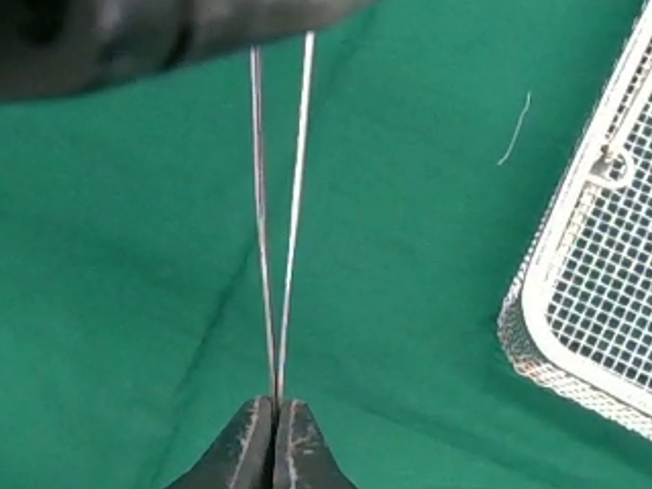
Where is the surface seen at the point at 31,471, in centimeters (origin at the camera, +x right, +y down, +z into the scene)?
(-12.1, 9.3, 31.6)

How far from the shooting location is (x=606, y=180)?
0.932 ft

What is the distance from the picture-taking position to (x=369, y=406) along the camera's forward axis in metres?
0.323

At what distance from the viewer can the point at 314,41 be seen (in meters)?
0.365

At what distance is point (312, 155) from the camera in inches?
13.89

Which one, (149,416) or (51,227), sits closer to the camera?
(149,416)

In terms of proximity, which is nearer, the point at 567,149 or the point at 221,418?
the point at 221,418

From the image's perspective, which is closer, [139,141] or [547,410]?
[547,410]

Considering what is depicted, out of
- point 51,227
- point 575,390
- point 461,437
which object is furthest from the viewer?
point 51,227

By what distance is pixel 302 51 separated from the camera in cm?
36.6

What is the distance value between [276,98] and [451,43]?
82 mm

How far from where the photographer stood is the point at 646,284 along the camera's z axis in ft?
1.093

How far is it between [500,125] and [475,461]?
145 mm

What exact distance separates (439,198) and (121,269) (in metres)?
0.139

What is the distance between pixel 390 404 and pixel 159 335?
0.328ft

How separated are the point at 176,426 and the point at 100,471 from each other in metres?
0.036

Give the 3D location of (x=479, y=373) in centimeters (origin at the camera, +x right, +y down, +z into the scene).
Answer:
(6.3, 5.3, 32.6)

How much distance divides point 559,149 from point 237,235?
0.144 m

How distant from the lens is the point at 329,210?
13.62 inches

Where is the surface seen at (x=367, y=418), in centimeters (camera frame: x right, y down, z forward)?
(1.7, 7.1, 32.1)

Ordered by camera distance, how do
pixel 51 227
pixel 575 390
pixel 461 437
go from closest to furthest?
1. pixel 575 390
2. pixel 461 437
3. pixel 51 227

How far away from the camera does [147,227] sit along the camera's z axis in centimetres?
34.4

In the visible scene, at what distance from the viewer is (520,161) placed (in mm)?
352
